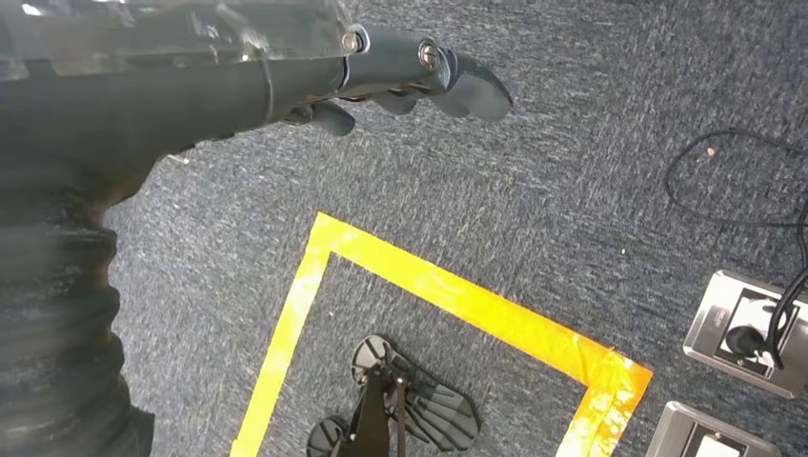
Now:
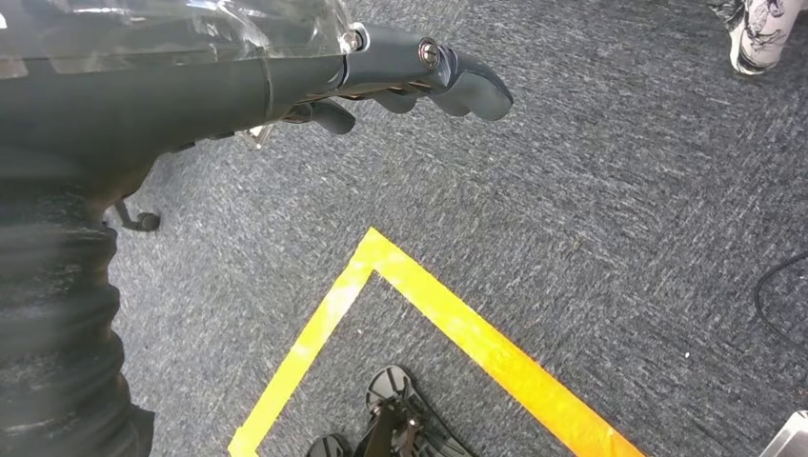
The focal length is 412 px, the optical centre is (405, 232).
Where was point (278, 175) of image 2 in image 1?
[214, 185]
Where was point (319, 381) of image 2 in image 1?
[303, 372]
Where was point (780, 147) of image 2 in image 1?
[660, 53]
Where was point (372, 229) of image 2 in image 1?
[320, 214]
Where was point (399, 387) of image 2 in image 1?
[381, 354]
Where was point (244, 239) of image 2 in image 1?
[194, 257]
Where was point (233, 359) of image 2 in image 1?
[212, 377]
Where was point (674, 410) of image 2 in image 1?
[622, 302]
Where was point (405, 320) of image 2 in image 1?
[372, 290]
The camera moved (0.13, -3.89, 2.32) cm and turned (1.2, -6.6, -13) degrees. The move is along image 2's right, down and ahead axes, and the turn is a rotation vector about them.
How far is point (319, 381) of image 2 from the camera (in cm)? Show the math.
Match in image 1: (303, 372)
Lens distortion: small
Corrected for the turn = (303, 372) rotated by (-1.2, 6.6, 13) degrees = (322, 357)
Disparity in y = 357 - 381 = -24 px
Pixels from centre = 357 - 232 = 125 px
Depth = (focal length * move down - pixels from centre * move ahead) / disparity = (412 * (-3.89) - 125 * 2.32) / (-24) = (-1602.68 - 290) / (-24) = -1892.68 / (-24) = 78.9 cm
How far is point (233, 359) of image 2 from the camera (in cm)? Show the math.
Match in image 1: (212, 377)
Lens distortion: small
Corrected for the turn = (212, 377) rotated by (-1.2, 6.6, 13) degrees = (239, 339)
Disparity in y = 339 - 359 = -20 px
Pixels from centre = 339 - 232 = 107 px
Depth = (focal length * move down - pixels from centre * move ahead) / disparity = (412 * (-3.89) - 107 * 2.32) / (-20) = (-1602.68 - 248.24) / (-20) = -1850.92 / (-20) = 92.5 cm
